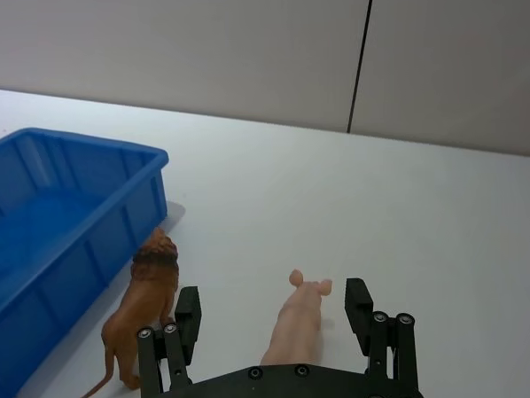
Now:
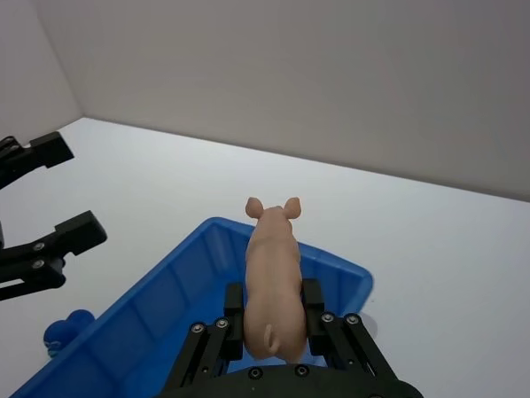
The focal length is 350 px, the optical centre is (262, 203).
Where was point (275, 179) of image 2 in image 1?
[110, 123]
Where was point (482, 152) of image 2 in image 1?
[278, 89]
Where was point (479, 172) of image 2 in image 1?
[279, 106]
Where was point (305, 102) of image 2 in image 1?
[134, 50]
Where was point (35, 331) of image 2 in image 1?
out of view
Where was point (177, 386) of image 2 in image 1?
on the gripper
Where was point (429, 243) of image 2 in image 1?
[237, 157]
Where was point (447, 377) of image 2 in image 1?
[234, 232]
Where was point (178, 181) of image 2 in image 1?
[4, 129]
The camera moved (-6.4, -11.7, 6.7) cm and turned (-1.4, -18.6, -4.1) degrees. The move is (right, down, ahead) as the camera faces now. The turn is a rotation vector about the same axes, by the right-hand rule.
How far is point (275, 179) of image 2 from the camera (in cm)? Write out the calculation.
In image 1: (110, 123)
Lens distortion: small
Corrected for the turn = (110, 123) rotated by (1.4, 18.6, 4.1) degrees = (237, 114)
Disparity in y = 114 - 179 = -65 px
Pixels from centre = 114 - 203 = -89 px
Depth = (focal length × move down - pixels from centre × move ahead) / disparity = (350 × (-11.7) - (-89) × 6.7) / (-65) = (-4095 - (-596.3)) / (-65) = -3498.7 / (-65) = 53.8 cm
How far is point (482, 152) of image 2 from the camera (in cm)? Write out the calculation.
In image 1: (278, 89)
Lens distortion: small
Corrected for the turn = (278, 89) rotated by (1.4, 18.6, 4.1) degrees = (408, 76)
Disparity in y = 76 - 152 = -76 px
Pixels from centre = 76 - 203 = -127 px
Depth = (focal length × move down - pixels from centre × move ahead) / disparity = (350 × (-11.7) - (-127) × 6.7) / (-76) = (-4095 - (-850.9)) / (-76) = -3244.1 / (-76) = 42.7 cm
